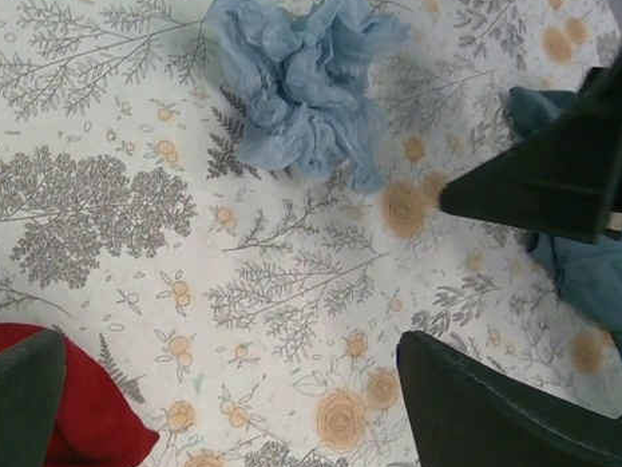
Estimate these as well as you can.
Given the point at <226, 122> and the point at <516, 268>, the farther one from the lens is the point at <516, 268>.
The camera is separated from the point at <158, 131> by 38.1 centimetres.
Straight-line distance, the point at <226, 122> to the point at <579, 39>: 41.9 centimetres.
From where the picture was taken, the point at <419, 161> is about 48.8 centimetres away.
The photo places the point at <597, 444> at a depth of 7.7 centimetres.
Of the point at <579, 39> and the point at <284, 24>, the one with the larger depth is the point at <579, 39>.
